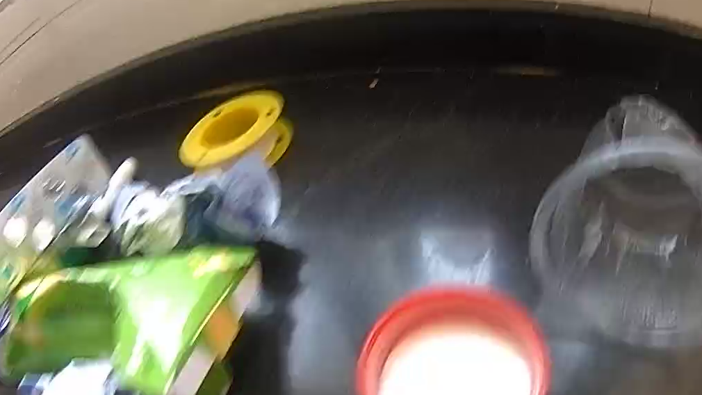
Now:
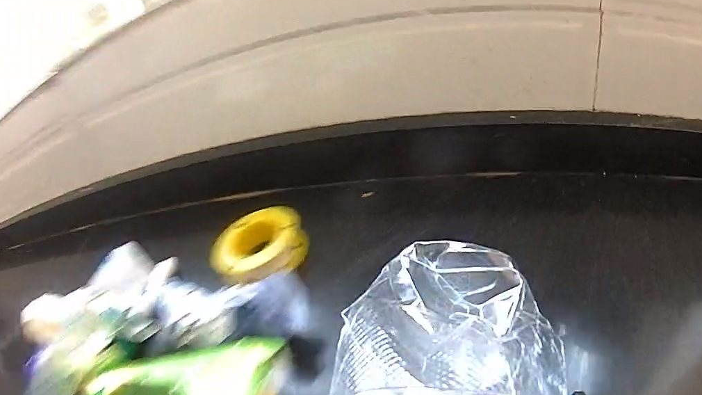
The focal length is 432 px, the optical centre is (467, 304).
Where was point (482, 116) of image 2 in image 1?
[519, 3]
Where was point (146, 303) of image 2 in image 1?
[101, 204]
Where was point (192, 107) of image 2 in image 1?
out of view
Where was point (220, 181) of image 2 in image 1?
[202, 74]
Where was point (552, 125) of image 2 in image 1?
[601, 21]
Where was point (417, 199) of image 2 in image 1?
[433, 90]
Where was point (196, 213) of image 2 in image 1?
[173, 111]
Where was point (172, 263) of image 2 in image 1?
[139, 165]
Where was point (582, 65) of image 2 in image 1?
out of view
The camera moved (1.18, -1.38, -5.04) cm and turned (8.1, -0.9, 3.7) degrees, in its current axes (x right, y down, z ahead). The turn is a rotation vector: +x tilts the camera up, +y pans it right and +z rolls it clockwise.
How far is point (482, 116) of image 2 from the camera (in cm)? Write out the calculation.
Match in image 1: (519, 3)
Lens distortion: too large to triangulate
Depth by eye ~ 26.4 cm
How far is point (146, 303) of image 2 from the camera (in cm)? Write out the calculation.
Match in image 1: (101, 204)
Lens distortion: too large to triangulate
Depth by eye ~ 20.0 cm
